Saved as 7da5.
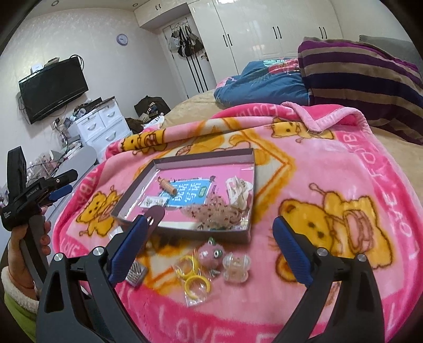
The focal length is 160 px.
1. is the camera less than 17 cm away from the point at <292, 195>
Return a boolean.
false
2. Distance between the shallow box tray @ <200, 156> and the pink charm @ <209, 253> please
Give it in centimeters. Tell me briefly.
Around 27.7 cm.
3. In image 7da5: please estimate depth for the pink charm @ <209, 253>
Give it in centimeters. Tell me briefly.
Roughly 20.7 cm.
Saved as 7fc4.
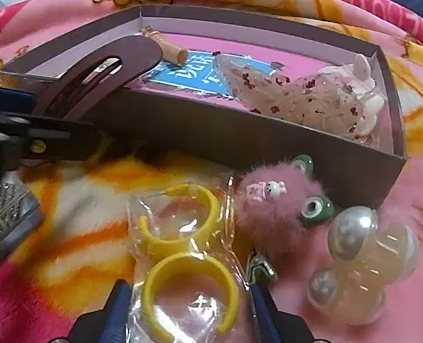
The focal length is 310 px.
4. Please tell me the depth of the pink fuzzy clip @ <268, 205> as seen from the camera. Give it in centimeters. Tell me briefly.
11.9 cm or so.
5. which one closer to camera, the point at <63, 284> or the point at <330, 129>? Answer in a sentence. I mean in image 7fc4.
The point at <63, 284> is closer.
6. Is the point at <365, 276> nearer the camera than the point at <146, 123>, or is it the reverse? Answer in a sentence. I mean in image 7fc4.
The point at <365, 276> is nearer.
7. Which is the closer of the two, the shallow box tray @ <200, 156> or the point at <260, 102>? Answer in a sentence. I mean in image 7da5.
The shallow box tray @ <200, 156> is closer to the camera.
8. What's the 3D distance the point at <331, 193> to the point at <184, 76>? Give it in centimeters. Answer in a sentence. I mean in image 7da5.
They're about 353.3 cm apart.
